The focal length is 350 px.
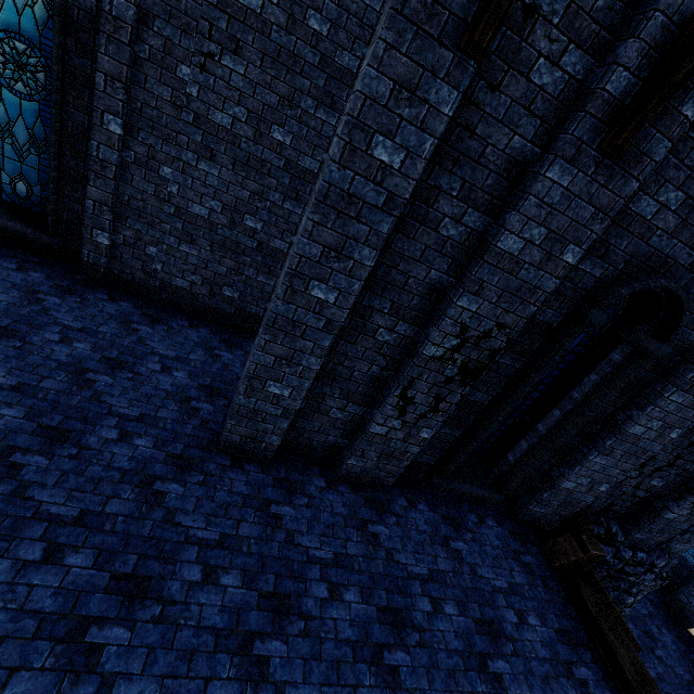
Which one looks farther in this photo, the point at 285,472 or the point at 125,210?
the point at 125,210

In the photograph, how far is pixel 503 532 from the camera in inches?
249

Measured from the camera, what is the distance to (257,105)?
556 cm

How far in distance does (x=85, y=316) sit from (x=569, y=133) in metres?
7.34

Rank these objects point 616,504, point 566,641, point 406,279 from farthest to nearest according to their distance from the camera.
1. point 616,504
2. point 566,641
3. point 406,279

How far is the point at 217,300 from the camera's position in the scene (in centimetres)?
732

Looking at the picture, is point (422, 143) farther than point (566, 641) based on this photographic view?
No

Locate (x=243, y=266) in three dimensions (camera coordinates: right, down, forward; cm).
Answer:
(-208, -162, 696)

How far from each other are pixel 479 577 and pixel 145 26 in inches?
375

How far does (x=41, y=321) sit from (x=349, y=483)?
5.58 metres

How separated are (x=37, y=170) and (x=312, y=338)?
6.31 m

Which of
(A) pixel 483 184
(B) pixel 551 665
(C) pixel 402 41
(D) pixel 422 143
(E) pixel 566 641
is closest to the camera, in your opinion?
(C) pixel 402 41

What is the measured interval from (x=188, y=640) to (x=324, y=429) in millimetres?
2835

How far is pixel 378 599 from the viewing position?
4406mm

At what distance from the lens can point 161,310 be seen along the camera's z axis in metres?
7.09

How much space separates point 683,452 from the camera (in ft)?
20.9

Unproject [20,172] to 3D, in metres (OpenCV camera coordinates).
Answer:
(-5.85, -3.11, 6.21)

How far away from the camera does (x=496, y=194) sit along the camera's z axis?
3.68 metres

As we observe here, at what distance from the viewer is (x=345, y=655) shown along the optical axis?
3.77m

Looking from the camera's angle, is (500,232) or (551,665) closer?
(500,232)

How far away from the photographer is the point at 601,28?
300 centimetres

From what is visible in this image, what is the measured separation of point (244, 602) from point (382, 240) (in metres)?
4.14

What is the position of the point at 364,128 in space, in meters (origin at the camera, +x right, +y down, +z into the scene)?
(0.16, -1.91, 3.03)
